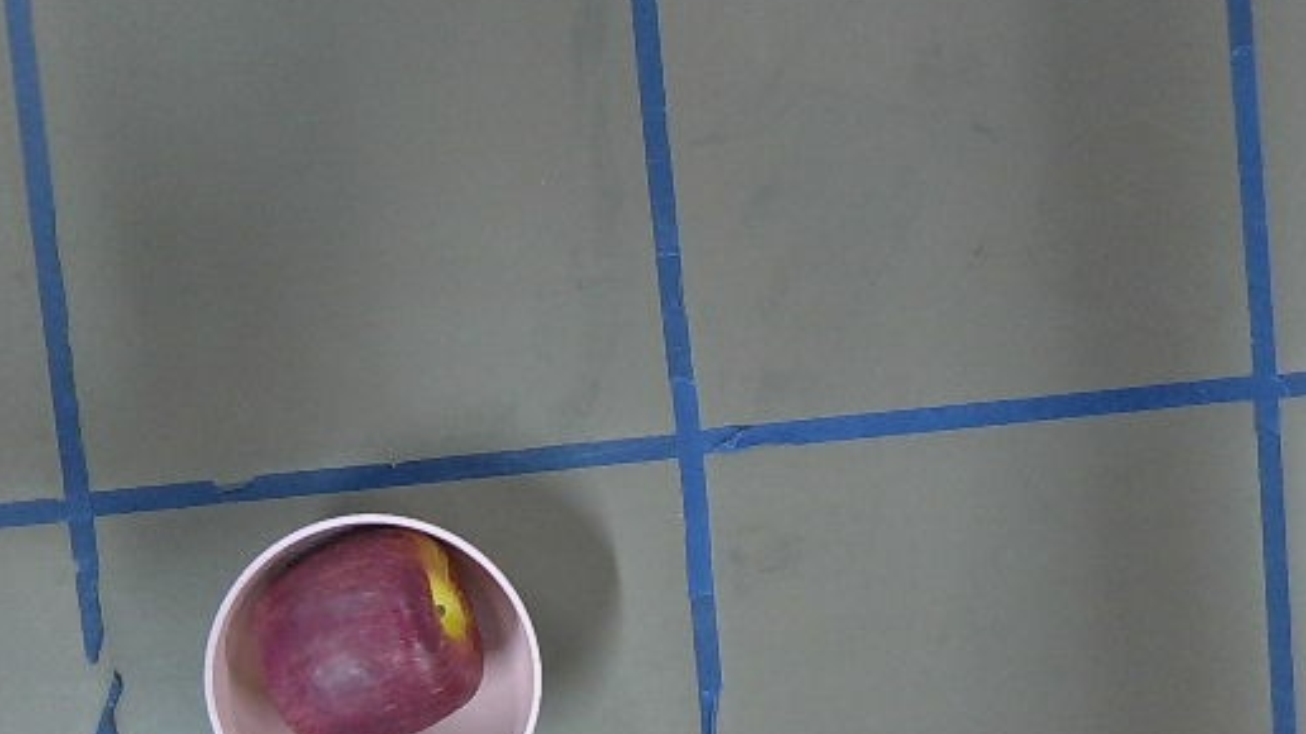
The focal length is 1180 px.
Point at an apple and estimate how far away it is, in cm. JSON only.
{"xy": [365, 623], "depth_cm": 40.8}
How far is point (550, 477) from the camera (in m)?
0.468
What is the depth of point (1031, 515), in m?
0.472
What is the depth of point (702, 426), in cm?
46.8
